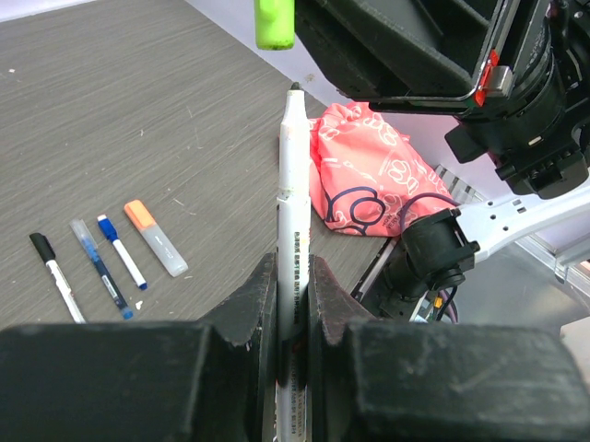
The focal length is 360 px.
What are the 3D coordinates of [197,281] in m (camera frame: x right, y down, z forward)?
(-0.122, 0.073, 0.452)

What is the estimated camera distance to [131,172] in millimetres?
505

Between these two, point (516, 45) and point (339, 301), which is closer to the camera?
point (339, 301)

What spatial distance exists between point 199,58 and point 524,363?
2.495 ft

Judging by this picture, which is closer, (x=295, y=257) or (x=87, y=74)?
(x=295, y=257)

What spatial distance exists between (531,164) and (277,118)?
1.617ft

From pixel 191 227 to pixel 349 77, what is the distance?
0.39 m

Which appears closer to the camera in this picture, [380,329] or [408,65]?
[380,329]

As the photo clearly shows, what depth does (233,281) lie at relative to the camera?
468mm

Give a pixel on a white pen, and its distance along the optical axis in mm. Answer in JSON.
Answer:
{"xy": [294, 183], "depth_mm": 100}

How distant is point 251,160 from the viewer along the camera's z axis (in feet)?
1.93

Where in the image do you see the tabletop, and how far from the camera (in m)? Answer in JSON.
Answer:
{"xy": [184, 101], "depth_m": 0.612}

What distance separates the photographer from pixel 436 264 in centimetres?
41.9

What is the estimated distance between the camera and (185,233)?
481 millimetres

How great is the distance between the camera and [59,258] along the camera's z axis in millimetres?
415

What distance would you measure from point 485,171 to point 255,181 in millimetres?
451

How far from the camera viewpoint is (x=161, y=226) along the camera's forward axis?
1.559ft

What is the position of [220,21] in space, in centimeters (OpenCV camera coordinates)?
(-16.3, -44.1, 78.6)

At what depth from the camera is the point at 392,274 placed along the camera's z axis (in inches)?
20.18
